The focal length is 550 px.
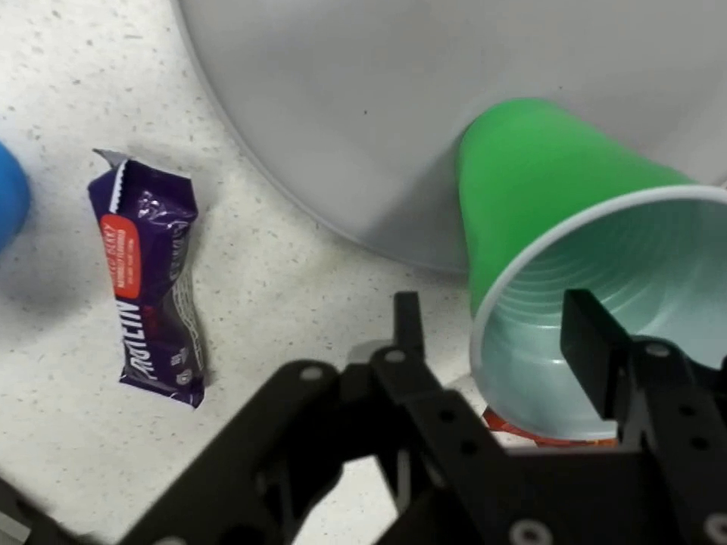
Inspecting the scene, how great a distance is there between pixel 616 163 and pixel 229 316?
0.689 ft

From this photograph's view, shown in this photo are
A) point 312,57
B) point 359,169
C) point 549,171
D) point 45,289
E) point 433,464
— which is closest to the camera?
point 433,464

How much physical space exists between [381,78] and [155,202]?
0.104 m

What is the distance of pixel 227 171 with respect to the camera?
0.249m

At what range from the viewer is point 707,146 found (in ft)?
0.795

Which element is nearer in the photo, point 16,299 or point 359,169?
point 359,169

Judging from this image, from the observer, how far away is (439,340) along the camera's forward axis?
31.1 centimetres

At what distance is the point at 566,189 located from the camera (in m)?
0.144

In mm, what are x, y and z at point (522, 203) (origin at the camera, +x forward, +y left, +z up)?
(154, -45, 19)

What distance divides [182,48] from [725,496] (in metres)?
0.223

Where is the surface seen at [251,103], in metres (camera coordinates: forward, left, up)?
(0.222, 0.045, 0.068)

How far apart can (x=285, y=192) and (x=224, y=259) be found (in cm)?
5.8

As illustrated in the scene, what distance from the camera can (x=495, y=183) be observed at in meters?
0.181

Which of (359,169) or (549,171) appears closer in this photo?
(549,171)

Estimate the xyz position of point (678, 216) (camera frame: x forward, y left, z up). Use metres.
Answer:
(0.174, -0.103, 0.018)

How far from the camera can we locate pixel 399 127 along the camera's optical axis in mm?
237

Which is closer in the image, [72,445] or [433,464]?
[433,464]

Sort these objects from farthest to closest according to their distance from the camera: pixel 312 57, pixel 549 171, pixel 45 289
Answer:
pixel 45 289 → pixel 312 57 → pixel 549 171

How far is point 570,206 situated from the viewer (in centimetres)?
13.6

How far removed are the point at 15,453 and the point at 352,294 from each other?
0.768 feet

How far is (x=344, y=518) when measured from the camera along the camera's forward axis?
40.5cm

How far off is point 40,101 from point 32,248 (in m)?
0.074

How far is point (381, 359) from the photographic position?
0.122 meters
